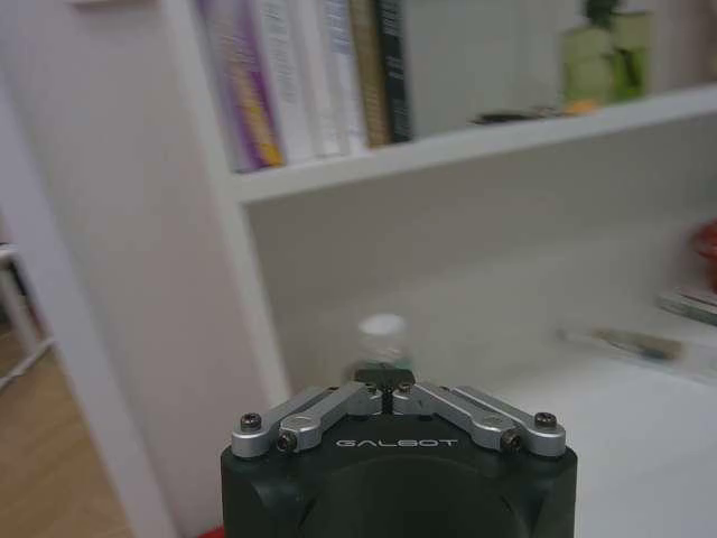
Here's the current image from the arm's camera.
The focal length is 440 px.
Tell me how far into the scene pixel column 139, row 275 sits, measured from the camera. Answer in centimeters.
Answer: 54.7 cm
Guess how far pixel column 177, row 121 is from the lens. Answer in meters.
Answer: 0.512 m
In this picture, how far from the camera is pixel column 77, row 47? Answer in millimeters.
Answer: 468 mm
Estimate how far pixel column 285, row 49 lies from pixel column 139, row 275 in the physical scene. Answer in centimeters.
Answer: 34.2 cm
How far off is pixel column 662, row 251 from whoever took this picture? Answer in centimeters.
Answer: 76.4 cm
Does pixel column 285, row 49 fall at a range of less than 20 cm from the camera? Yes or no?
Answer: no
